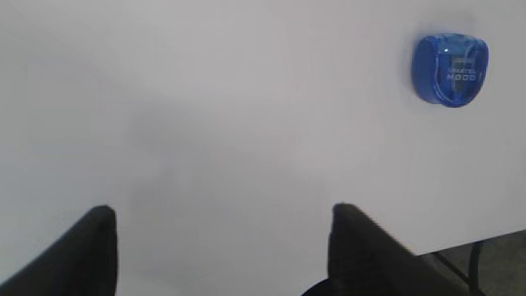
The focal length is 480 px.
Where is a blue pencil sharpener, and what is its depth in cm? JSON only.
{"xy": [449, 68], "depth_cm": 25.8}
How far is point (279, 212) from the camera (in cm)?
27.5
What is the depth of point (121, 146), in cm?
24.7
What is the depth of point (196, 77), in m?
0.249
